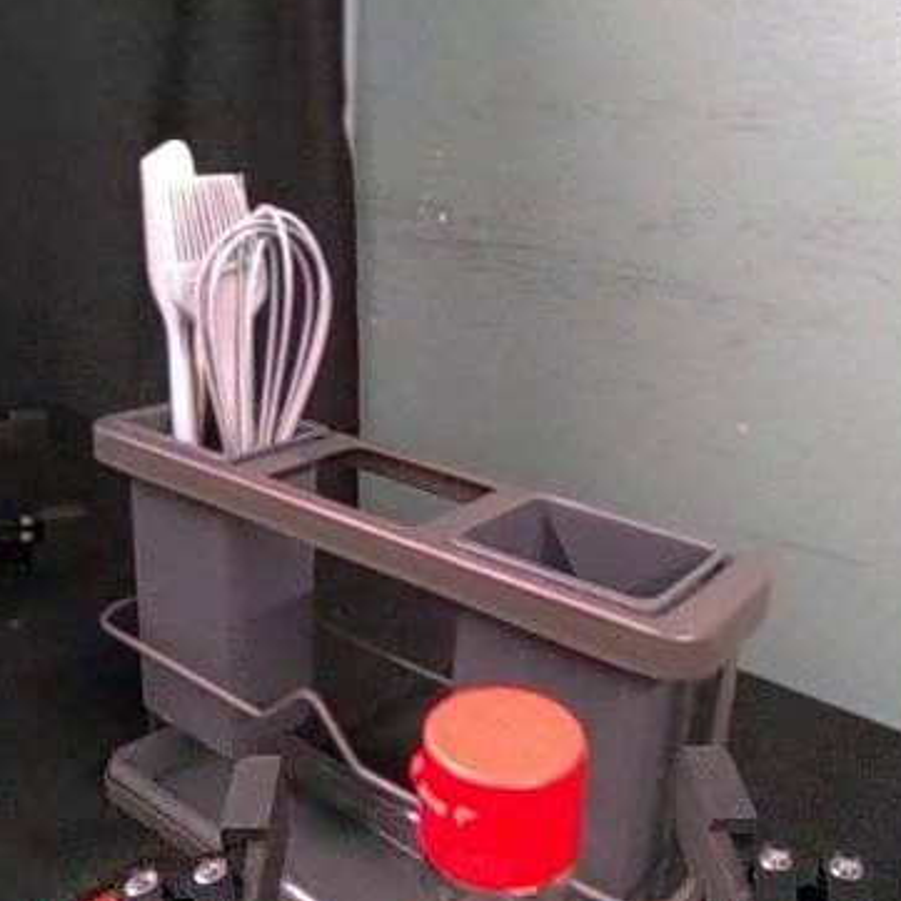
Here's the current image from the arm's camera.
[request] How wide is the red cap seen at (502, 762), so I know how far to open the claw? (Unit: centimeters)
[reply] Roughly 2.8 centimeters
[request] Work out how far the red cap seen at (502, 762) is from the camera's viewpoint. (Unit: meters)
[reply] Roughly 0.163 meters
